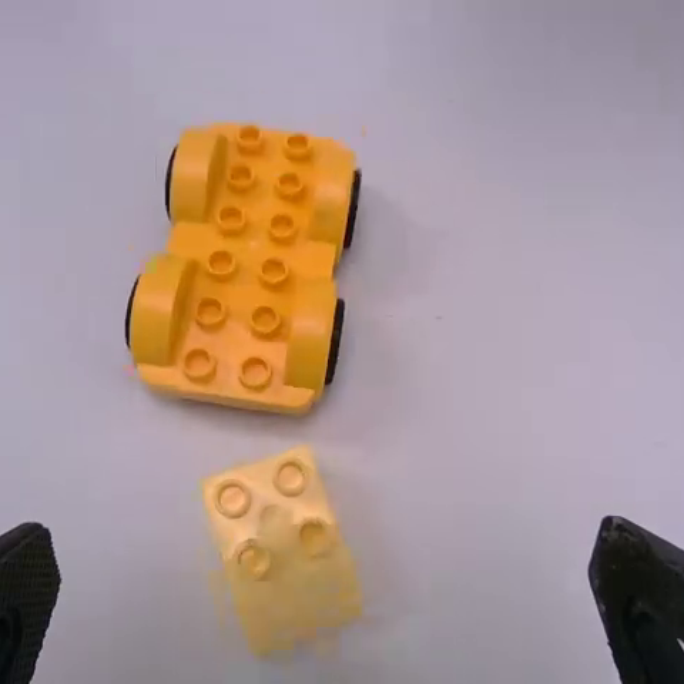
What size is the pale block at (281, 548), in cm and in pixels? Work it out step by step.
Physical size ~ 5.2 cm
Endpoints: (253, 464), (313, 640)
Apparent size = sqrt((313 - 253)**2 + (640 - 464)**2) = 186 px
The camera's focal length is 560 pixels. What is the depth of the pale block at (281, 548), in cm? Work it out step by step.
Distance = focal length * physical size / apparent size = 560 * 5.2 / 186 = 15.7 cm
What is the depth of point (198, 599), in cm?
15.7
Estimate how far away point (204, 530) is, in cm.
16.3
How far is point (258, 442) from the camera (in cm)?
17.4
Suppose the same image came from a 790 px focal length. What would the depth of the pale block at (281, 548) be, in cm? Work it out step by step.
Distance = focal length * physical size / apparent size = 790 * 5.2 / 186 = 22.1 cm
